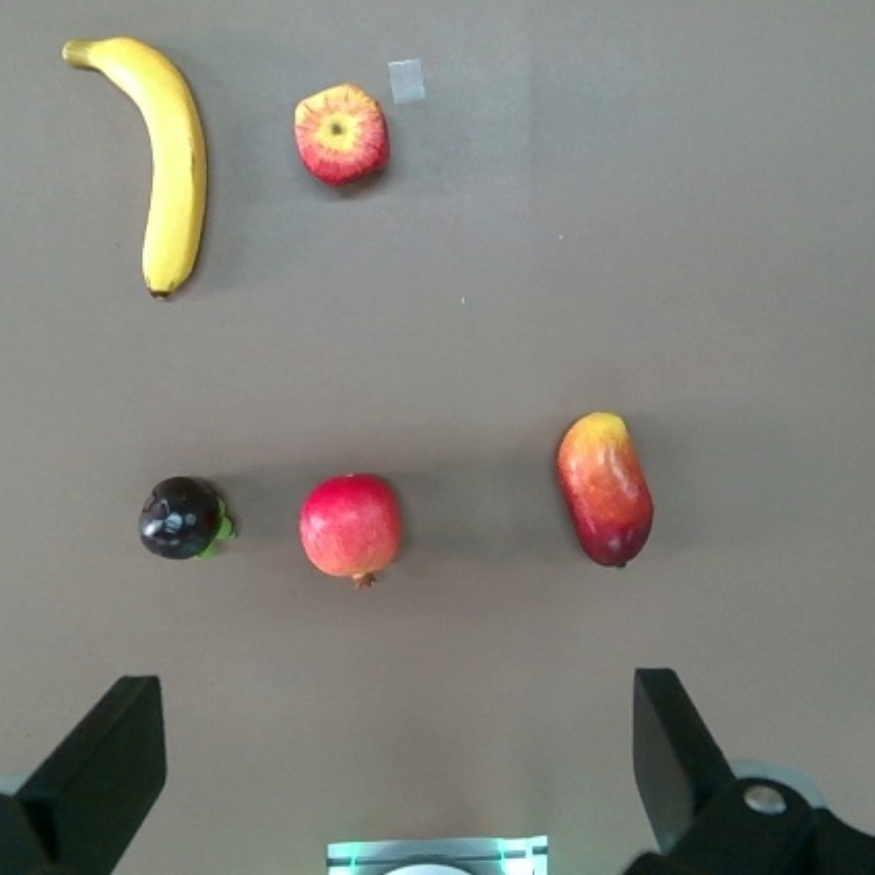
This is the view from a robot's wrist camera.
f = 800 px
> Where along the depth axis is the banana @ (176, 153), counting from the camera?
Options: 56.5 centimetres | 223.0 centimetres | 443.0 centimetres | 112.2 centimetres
56.5 centimetres
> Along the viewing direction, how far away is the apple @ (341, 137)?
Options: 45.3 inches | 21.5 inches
21.5 inches
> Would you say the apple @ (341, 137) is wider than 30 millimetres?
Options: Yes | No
Yes
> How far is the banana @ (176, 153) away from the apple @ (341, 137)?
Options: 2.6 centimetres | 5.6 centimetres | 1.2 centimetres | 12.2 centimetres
12.2 centimetres
